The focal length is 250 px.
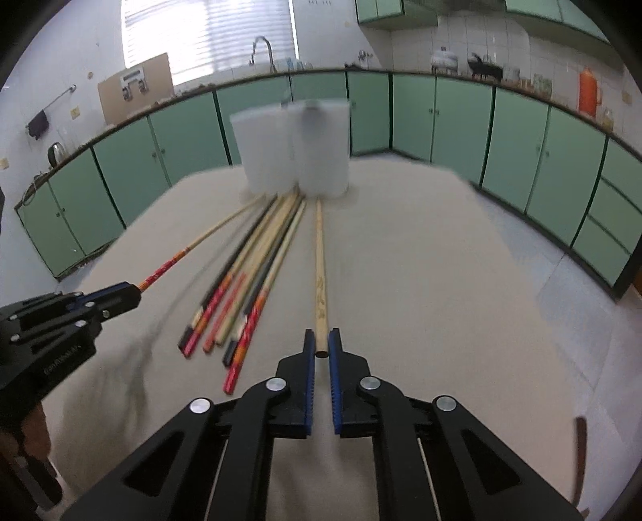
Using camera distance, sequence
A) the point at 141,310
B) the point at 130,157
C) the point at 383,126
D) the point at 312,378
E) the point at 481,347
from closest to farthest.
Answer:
the point at 312,378 → the point at 481,347 → the point at 141,310 → the point at 130,157 → the point at 383,126

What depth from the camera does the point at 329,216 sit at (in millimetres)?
276

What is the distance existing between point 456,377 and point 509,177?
154.1cm

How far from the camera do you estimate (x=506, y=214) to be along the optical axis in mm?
1160

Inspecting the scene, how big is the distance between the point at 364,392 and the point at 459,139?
1774mm

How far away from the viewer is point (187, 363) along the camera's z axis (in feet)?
0.499

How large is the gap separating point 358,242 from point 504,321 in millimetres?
154

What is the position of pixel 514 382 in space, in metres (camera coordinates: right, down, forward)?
(0.130, 0.074, 0.116)

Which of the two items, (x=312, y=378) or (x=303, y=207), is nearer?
(x=312, y=378)

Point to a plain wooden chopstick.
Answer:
(320,273)

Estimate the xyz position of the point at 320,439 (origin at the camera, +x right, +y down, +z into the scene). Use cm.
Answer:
(0.0, 9.1, 11.3)

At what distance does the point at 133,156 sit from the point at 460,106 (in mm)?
2087

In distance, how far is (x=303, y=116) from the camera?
235 millimetres

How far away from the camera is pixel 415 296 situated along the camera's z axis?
182 millimetres

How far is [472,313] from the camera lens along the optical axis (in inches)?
6.40

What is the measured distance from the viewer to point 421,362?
0.142m

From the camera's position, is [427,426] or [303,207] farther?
[303,207]

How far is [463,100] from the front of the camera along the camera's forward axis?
107.4 cm
